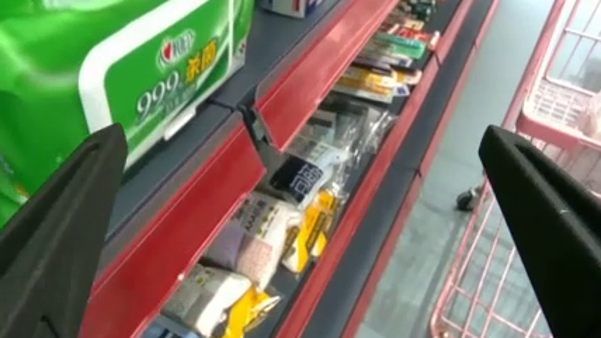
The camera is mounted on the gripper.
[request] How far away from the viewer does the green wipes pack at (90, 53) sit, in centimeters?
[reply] 18.3 cm.
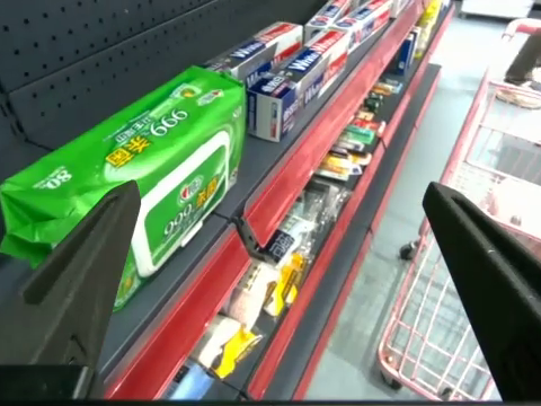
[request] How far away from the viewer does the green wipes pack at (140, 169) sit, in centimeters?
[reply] 22.6 cm.
